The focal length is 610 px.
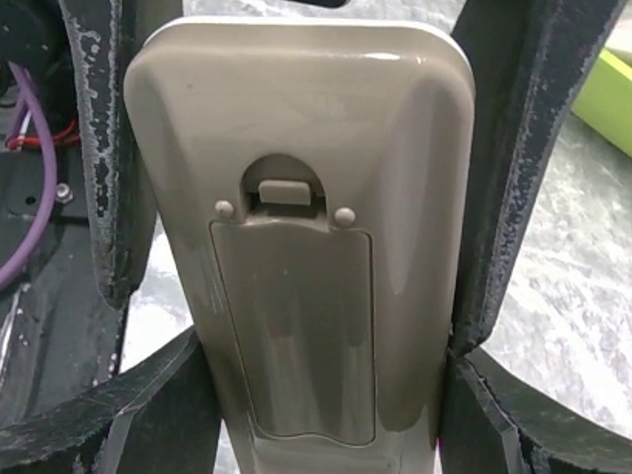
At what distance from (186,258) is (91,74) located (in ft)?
0.102

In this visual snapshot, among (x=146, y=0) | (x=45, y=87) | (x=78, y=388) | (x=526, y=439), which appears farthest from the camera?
(x=45, y=87)

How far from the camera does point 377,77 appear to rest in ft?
0.251

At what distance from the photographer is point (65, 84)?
0.387m

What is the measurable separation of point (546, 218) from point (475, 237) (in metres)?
0.353

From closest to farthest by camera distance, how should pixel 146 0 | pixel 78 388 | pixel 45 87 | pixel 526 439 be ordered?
pixel 526 439, pixel 146 0, pixel 78 388, pixel 45 87

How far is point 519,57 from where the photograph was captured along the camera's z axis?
0.096 metres

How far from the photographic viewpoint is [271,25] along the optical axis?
3.22 inches

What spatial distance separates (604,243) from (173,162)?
0.407 m

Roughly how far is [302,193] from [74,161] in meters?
0.366

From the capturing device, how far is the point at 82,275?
384mm

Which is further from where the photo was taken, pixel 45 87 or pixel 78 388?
pixel 45 87

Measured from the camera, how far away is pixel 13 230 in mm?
391

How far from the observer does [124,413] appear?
89 millimetres

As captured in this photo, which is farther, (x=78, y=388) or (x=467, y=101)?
(x=78, y=388)

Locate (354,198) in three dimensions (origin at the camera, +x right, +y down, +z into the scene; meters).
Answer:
(0.005, -0.005, 0.085)

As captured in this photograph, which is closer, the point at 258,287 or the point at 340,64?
the point at 340,64

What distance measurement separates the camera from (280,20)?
0.271ft

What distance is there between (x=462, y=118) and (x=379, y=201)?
0.016 m

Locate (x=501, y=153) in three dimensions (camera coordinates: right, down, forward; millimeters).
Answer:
(31, -14, 100)

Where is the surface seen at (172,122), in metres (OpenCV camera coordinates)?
(-0.020, -0.016, 0.085)

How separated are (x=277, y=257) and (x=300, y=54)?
31 mm

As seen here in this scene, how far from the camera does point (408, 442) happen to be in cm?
12.5
